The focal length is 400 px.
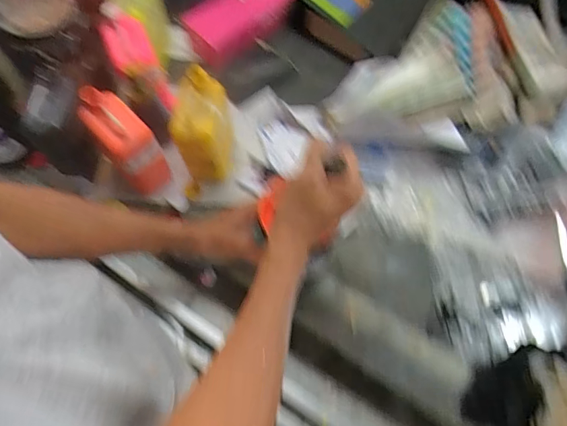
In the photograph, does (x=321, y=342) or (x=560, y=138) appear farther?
(x=560, y=138)

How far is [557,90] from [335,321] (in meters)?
0.514

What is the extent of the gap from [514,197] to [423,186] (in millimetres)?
135

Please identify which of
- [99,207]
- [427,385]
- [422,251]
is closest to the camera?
[99,207]

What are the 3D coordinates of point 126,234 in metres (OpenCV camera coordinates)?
(-0.191, 0.026, 0.483)

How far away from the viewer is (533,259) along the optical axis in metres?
0.584

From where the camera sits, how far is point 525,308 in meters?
0.567

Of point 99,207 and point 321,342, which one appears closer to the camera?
point 99,207

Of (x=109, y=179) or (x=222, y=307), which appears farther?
(x=109, y=179)

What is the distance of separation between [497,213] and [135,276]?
1.822ft

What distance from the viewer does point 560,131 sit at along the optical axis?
68.6 cm

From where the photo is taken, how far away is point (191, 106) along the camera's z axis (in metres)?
0.545

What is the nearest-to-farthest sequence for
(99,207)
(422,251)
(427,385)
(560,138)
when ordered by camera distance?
(99,207), (427,385), (422,251), (560,138)

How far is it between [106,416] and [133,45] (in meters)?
0.495

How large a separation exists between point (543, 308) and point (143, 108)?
2.134ft

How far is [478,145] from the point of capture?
604 mm

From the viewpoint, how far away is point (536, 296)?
57.0 centimetres

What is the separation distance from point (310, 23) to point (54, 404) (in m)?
0.671

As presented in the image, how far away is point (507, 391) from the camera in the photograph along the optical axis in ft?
1.675

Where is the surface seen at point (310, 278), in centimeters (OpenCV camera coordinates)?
(3.9, 9.4, 57.0)

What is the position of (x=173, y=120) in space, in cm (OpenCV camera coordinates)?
(-15.1, -12.7, 54.5)

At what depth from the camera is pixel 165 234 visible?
49.3 centimetres

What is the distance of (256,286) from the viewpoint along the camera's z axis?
0.356 m
